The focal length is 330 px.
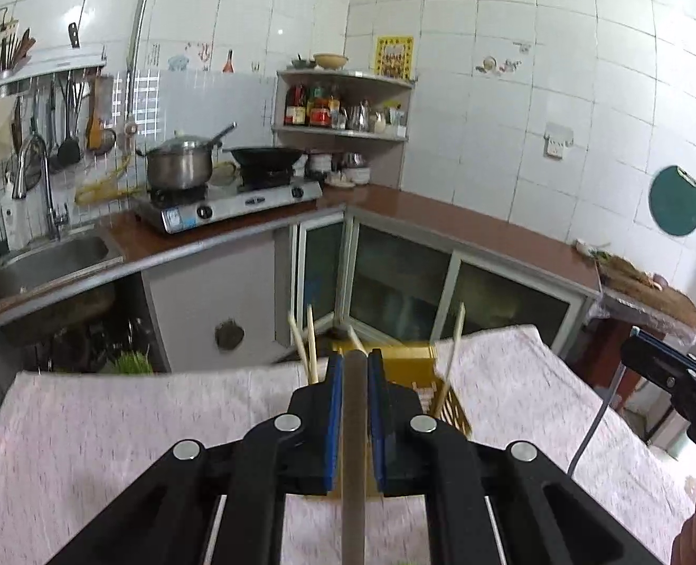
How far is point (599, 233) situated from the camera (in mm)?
1240

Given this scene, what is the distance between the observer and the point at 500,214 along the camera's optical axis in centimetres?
155.2

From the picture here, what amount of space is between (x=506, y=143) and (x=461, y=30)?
0.694 metres

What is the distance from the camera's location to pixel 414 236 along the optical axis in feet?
4.129

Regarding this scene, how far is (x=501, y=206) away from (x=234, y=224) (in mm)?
1295

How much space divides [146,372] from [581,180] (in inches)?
78.97

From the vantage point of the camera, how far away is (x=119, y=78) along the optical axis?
2.783ft

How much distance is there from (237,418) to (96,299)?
2.285ft

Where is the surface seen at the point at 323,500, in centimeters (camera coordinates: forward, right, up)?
(30.4, -2.8, -24.3)

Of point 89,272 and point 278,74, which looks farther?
point 278,74

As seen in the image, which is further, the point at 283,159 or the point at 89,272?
the point at 283,159

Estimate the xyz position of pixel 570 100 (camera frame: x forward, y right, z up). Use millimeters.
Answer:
(1109, 1065, 878)

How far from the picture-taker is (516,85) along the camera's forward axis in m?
1.249

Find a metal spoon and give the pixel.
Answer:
(353, 494)

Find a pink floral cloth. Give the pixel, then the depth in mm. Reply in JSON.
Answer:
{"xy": [116, 447], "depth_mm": 297}

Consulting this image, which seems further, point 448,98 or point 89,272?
point 448,98

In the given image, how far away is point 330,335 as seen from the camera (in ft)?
5.757

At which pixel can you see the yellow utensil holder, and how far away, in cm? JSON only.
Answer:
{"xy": [423, 367], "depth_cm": 31.9}

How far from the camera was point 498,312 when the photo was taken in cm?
117.4

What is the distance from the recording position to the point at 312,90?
154.2 cm
